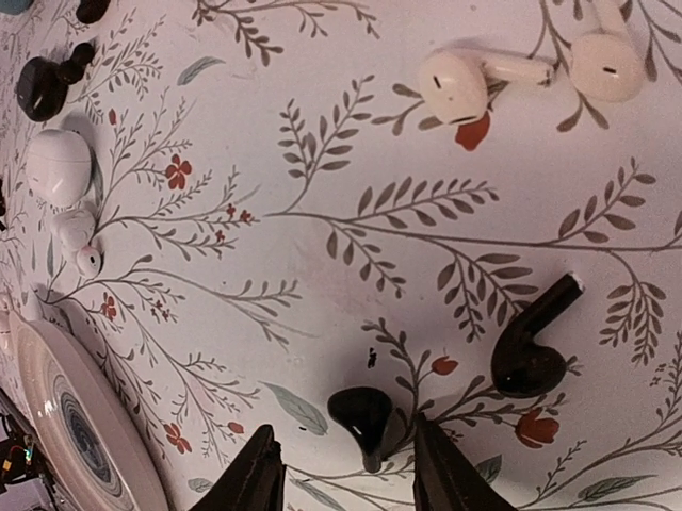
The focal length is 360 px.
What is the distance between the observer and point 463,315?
8.6 centimetres

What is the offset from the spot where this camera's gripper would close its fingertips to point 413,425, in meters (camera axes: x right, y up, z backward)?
(0.019, 0.003, -0.002)

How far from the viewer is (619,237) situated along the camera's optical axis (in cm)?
6.7

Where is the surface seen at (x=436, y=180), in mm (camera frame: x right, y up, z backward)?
(23, 18, -85)

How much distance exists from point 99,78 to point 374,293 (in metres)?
0.177

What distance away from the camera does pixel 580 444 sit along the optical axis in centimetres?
7.4

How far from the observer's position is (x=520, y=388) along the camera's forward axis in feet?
0.232

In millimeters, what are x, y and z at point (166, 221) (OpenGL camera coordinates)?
(-67, 12, -128)

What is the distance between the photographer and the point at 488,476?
86 mm

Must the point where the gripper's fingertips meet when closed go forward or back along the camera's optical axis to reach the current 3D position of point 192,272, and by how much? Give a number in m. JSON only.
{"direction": "forward", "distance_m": 0.031}

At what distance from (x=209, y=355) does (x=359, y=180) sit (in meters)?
0.085

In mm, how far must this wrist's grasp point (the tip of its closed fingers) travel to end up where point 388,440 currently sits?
14

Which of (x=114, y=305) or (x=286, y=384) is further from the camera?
(x=114, y=305)

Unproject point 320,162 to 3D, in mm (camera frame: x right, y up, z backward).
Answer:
(-6, 25, -98)

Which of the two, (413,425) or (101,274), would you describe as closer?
(413,425)

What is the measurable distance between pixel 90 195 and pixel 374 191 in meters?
0.153

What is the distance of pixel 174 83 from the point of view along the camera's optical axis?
0.394ft

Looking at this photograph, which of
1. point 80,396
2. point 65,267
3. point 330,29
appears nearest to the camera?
point 330,29

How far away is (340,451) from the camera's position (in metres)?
0.107

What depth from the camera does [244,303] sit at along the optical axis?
0.115 meters

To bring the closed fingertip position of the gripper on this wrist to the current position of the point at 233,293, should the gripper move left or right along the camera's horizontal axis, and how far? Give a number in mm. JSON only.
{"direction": "left", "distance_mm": 37}

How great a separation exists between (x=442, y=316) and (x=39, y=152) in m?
0.202

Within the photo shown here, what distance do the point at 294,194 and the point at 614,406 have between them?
0.348 ft

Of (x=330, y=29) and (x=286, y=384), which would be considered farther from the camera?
(x=286, y=384)

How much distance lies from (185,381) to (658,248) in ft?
0.545

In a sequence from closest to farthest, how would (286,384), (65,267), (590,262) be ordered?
(590,262) < (286,384) < (65,267)

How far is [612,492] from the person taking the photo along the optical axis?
0.070 meters
